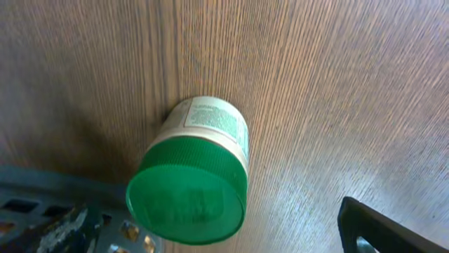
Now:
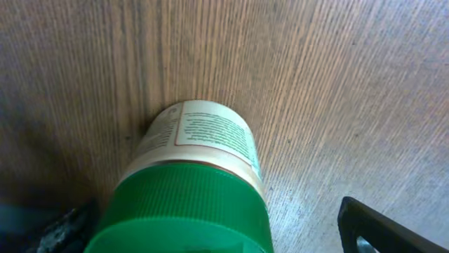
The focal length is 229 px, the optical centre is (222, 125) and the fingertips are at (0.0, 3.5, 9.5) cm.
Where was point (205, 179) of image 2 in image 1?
[203, 147]
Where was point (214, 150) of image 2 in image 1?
[210, 131]
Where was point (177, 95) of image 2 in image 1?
[188, 92]
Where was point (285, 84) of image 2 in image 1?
[271, 83]
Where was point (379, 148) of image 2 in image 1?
[352, 137]
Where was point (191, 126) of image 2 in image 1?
[196, 114]
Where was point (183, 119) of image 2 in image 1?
[191, 109]
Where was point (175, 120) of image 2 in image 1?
[185, 110]
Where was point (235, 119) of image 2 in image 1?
[230, 110]
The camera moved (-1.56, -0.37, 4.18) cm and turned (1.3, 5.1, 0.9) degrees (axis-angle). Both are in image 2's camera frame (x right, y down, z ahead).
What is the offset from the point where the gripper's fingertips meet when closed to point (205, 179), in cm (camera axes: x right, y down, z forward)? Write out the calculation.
In image 1: (203, 147)
Lens distortion: small
Corrected for the turn = (203, 147) rotated by (-1.3, -5.1, -0.9) degrees = (183, 153)
Parallax in y = 153 - 179 = -26 px
Pixels from centre = 153 - 125 = 28 px
Depth = (focal length · move down - pixels from centre · move ahead) / parallax = (229 · (-0.37) - 28 · 4.18) / (-26) = (-84.73 - 117.04) / (-26) = -201.77 / (-26) = 7.8 cm
Right of the camera = (x - centre x) · depth / focal length = (205 - 222) · 7.8 / 229 = -0.6 cm
Down from the camera = (y - centre y) · depth / focal length = (179 - 125) · 7.8 / 229 = 1.8 cm
From the fingertips = (right, down, depth) - fingertips = (-0.6, 1.8, 7.8) - (0.0, 3.5, 9.5) = (-0.6, -1.7, -1.7) cm
Is that point where the fingertips would close? no
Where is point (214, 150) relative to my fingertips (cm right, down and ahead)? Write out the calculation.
In image 1: (210, 131)
Lens distortion: small
Corrected for the turn = (210, 131) rotated by (-1.3, -5.1, -0.9) degrees = (190, 137)
Parallax in x = 190 - 214 = -24 px
Pixels from centre = 190 - 222 = -32 px
Depth = (focal length · move right - pixels from centre · move ahead) / parallax = (229 · (-1.56) - (-32) · 4.18) / (-24) = (-357.24 - (-133.76)) / (-24) = -223.48 / (-24) = 9.3 cm
Right of the camera = (x - centre x) · depth / focal length = (214 - 222) · 9.3 / 229 = -0.3 cm
Down from the camera = (y - centre y) · depth / focal length = (150 - 125) · 9.3 / 229 = 1.0 cm
From the fingertips = (right, down, depth) - fingertips = (-0.3, 1.0, 9.3) - (0.0, 3.5, 9.5) = (-0.3, -2.5, -0.2) cm
Is that point where the fingertips would close? no
